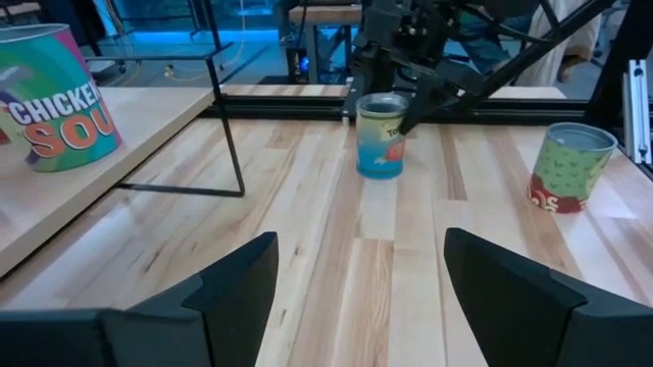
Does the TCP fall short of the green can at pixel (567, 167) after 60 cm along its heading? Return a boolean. false
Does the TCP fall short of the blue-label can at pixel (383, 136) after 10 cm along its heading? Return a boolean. true
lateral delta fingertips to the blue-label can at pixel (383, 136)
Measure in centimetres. right: 5.6 cm
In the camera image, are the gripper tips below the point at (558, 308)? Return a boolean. false
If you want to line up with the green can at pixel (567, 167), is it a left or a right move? right
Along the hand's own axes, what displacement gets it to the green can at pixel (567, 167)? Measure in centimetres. right: 24.7 cm, down: 4.6 cm, forward: 24.5 cm
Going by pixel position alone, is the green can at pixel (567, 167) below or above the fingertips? above
